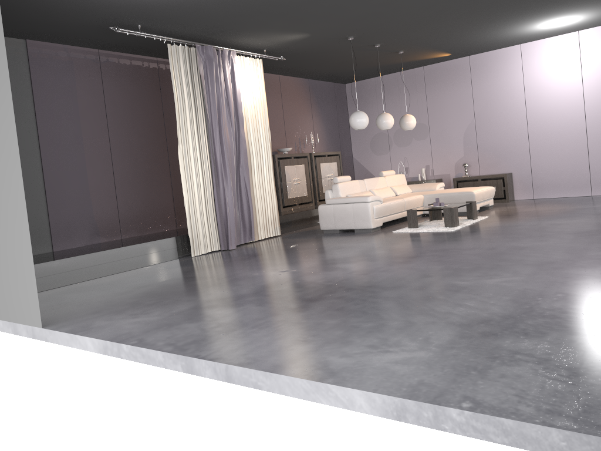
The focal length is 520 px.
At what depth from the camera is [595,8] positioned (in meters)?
7.97

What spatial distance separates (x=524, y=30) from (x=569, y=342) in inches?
306

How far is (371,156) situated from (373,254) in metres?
6.82

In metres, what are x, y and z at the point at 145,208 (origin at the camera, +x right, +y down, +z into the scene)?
(-2.32, 0.13, 7.80)

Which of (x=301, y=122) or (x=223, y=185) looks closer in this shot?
(x=223, y=185)

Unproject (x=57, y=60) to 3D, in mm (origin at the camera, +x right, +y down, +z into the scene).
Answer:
(-3197, -1838, 6847)

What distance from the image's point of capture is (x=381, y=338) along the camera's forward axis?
284 centimetres

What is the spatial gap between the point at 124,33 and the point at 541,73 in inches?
298

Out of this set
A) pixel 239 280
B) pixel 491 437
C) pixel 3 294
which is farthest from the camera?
pixel 239 280

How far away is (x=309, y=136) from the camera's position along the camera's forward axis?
11189 mm

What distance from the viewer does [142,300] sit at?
4.52 meters

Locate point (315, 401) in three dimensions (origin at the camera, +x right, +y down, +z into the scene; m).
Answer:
(0.07, 0.91, 2.35)

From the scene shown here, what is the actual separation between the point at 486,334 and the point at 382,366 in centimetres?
66

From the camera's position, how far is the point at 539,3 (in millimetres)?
7387

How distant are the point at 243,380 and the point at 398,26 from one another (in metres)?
6.50

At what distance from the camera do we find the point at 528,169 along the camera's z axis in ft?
33.3

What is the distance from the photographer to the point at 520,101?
1010cm

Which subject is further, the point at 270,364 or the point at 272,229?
the point at 272,229

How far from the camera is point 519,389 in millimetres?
2053

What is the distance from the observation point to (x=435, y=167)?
37.0ft

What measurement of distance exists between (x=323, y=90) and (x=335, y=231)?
4.76m

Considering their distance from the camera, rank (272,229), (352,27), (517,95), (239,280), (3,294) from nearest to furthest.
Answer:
(3,294) → (239,280) → (352,27) → (272,229) → (517,95)

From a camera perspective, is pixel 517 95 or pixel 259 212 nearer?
pixel 259 212
